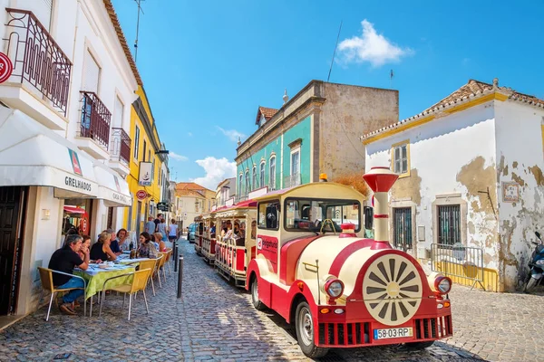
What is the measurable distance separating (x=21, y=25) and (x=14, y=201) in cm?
265

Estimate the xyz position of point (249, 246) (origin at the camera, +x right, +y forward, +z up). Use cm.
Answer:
(-53, 898, -156)

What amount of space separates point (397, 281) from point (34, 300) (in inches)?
224

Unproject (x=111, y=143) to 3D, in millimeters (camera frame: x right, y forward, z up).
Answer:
(-4696, 11023, 1098)

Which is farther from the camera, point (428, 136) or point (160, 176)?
point (160, 176)

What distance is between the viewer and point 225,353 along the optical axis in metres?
4.69

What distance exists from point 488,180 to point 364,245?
6978 millimetres

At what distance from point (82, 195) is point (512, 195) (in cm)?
1030

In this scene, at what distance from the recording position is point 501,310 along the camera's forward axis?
746cm

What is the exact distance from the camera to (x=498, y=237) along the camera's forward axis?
968cm

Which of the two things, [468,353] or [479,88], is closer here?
[468,353]

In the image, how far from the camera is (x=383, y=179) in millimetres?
4691

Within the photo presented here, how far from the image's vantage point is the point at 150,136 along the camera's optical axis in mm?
19703

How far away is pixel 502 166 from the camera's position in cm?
995

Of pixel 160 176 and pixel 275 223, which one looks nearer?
pixel 275 223

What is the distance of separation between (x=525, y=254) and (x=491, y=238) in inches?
46.4

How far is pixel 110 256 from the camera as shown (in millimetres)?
7980

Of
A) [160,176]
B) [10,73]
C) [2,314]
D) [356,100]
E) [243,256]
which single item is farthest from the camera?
[160,176]

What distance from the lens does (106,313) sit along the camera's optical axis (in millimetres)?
6324

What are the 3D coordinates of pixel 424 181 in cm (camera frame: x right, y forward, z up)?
(493, 1220, -1)

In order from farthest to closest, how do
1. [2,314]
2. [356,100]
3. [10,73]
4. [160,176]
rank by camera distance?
[160,176] → [356,100] → [2,314] → [10,73]

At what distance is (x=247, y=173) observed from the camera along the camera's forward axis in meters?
29.0

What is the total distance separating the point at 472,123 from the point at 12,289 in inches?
444
